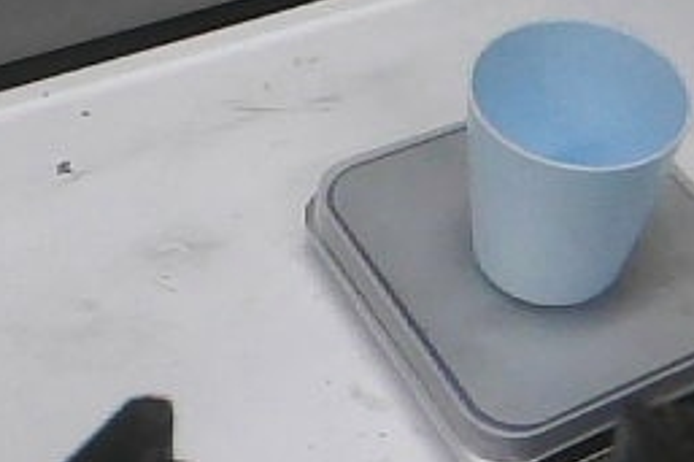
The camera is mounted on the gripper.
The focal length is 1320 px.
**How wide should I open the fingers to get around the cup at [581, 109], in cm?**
about 6.6 cm

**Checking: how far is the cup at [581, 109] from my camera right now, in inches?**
about 18.8 in

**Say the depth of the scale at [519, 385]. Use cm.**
about 45.4 cm

